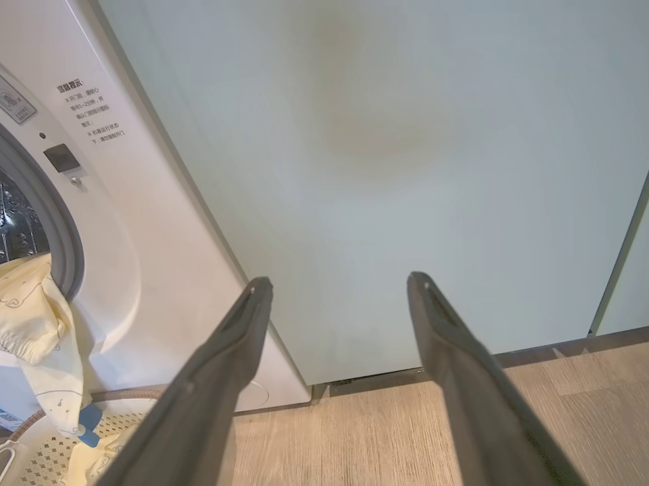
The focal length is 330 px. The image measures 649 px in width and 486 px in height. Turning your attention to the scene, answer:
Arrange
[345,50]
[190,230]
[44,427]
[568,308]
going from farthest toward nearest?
1. [44,427]
2. [568,308]
3. [190,230]
4. [345,50]

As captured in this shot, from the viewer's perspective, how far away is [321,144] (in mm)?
272

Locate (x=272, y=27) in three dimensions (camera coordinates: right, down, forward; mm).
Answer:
(-35, -145, 220)

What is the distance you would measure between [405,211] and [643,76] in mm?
221

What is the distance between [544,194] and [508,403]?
1.025 ft

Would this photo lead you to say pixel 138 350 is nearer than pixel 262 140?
No

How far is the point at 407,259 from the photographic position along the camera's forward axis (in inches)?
13.90

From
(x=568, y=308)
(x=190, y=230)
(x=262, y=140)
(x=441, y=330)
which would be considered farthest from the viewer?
(x=568, y=308)

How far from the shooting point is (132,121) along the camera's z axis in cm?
25.9

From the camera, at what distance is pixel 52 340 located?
39.7 cm

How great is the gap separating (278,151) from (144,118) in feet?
0.346

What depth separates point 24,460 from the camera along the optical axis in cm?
50.6

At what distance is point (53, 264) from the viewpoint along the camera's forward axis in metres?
0.378

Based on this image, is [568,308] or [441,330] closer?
[441,330]

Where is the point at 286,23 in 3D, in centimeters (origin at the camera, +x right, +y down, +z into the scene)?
(-2.5, -14.7, 21.9)

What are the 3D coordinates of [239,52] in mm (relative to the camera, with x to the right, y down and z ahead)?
(-59, -132, 230)

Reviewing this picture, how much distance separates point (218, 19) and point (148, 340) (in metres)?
0.382

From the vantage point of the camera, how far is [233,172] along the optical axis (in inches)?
11.28

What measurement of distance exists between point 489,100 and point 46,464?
2.639ft

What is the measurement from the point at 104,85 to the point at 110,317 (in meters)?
0.304

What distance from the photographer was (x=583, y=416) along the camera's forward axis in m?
0.452

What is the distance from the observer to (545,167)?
0.289 meters

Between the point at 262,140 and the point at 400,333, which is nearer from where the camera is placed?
the point at 262,140
